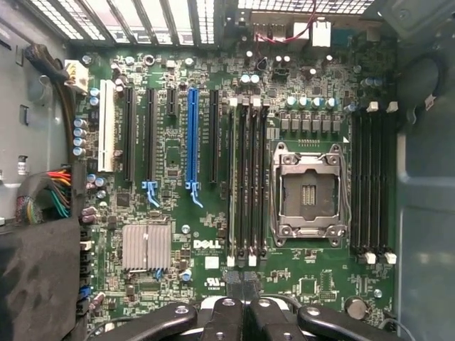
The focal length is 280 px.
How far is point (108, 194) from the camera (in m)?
0.275
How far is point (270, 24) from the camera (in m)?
0.266
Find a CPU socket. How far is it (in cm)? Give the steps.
Position in the image: (306, 184)
Endpoints: (308, 153), (308, 238)
Size in pixels = 238 - 153 = 85 px
Physical size ~ 8.5 cm
Distance = focal length * physical size / size in pixels = 280 * 8.5 / 85 = 28.0 cm
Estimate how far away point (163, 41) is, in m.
0.268
